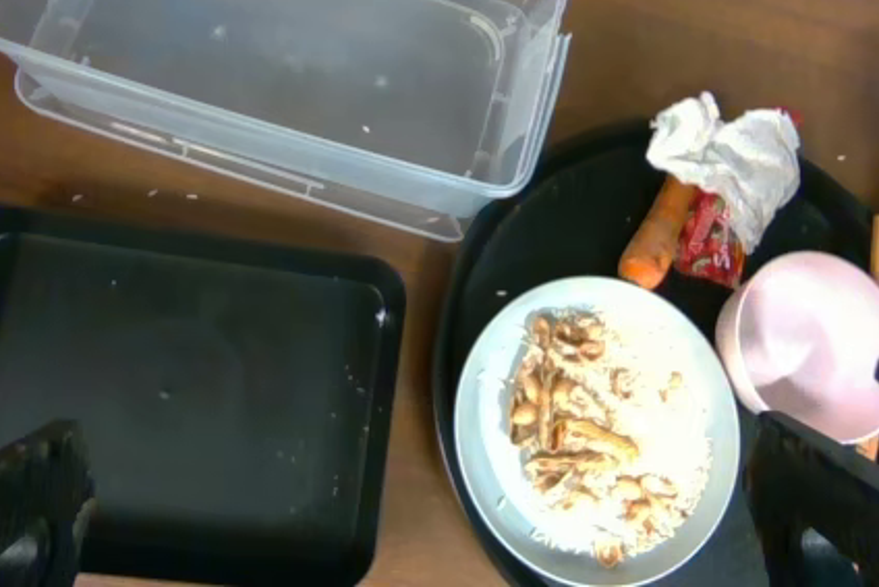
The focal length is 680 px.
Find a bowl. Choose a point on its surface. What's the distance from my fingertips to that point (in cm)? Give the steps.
Where the fingertips would meet: at (417, 453), depth ≈ 9.5 cm
Bowl: at (633, 308), depth ≈ 44.9 cm
Forward = object depth - fingertip depth = 44.9 - 9.5 = 35.4 cm
Right of the fingertips ≈ 14.0 cm
Down from the fingertips ≈ 2.8 cm
Total distance = √(forward² + right² + down²) = √(35.4² + 14.0² + 2.8²) = 38.2 cm
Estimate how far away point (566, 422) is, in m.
0.418
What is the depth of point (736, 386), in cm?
44.8
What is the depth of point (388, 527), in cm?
40.8
